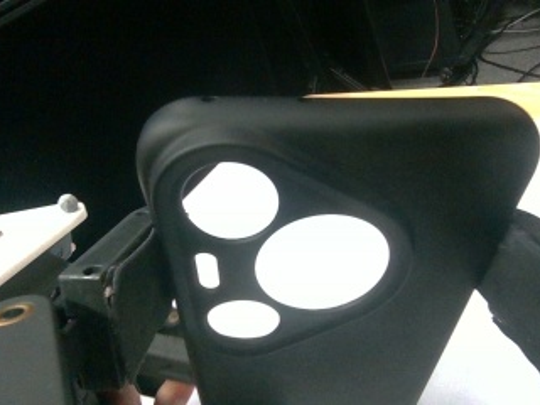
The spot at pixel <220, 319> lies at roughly nine centimetres from the camera.
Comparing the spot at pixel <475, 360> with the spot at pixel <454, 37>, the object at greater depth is the spot at pixel <454, 37>.
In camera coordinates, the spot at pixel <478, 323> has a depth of twenty-three centimetres.
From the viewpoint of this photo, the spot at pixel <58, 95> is eighty centimetres away.
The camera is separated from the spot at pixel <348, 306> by eight centimetres.
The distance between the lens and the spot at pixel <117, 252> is seven centimetres.
